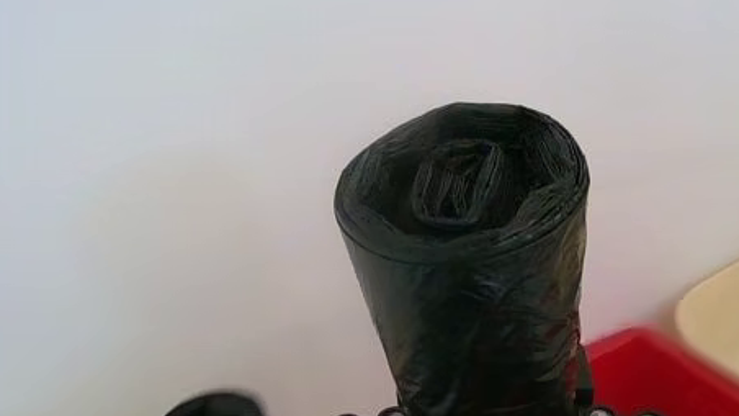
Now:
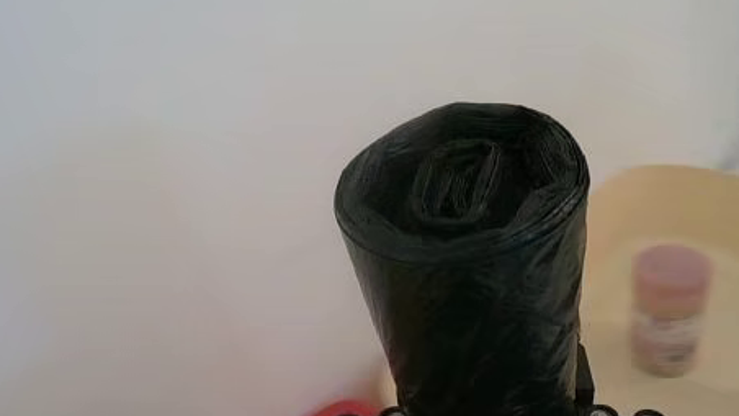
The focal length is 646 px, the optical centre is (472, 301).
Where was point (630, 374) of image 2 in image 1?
out of view
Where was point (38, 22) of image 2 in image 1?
out of view
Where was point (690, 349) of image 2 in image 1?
out of view
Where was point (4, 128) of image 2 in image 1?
[440, 65]
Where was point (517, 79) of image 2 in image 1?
out of view
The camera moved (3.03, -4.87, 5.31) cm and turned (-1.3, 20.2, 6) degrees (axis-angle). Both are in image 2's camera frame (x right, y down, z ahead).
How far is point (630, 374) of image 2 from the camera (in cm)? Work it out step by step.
Match in image 1: out of view, so can't triangulate
Estimated depth ≈ 46.7 cm
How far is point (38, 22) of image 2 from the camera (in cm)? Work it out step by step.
Match in image 1: out of view, so can't triangulate
Estimated depth ≈ 21.1 cm
